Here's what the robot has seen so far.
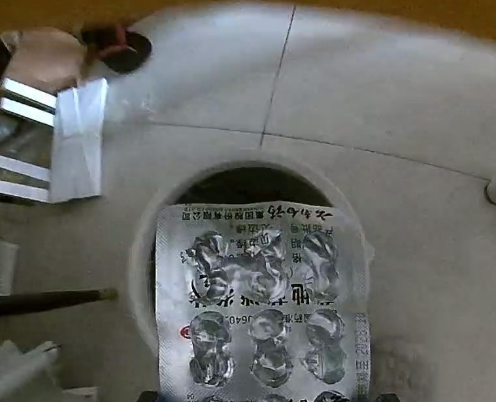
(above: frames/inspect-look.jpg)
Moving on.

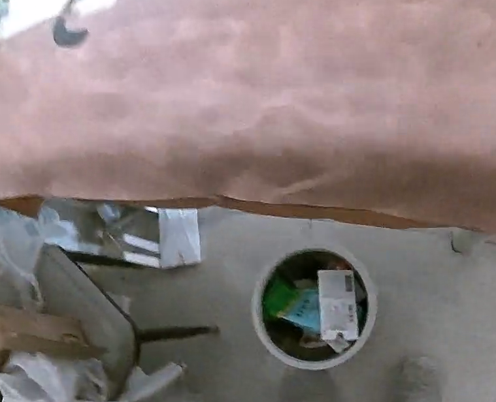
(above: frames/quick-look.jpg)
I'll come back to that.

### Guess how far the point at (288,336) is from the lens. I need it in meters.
Approx. 0.843 meters

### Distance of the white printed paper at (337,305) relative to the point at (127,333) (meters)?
Approx. 0.420 meters

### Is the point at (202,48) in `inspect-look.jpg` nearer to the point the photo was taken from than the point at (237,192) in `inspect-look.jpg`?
No

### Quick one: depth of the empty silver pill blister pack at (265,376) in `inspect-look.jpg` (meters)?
Approx. 0.092 meters

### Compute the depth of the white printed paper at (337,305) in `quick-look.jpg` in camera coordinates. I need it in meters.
Approx. 0.743 meters

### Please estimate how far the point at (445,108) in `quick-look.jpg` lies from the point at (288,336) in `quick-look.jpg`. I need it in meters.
Approx. 0.672 meters

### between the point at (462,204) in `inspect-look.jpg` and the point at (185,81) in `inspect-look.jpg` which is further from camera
The point at (185,81) in `inspect-look.jpg`

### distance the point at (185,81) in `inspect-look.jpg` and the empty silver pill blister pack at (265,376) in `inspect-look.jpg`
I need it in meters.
Approx. 0.758 meters

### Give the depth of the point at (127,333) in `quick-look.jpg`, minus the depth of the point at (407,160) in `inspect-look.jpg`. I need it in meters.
0.128 meters

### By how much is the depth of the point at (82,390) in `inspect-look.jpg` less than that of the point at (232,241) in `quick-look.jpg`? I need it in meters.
0.491 meters

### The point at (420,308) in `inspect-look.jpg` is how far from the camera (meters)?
Approx. 0.554 meters

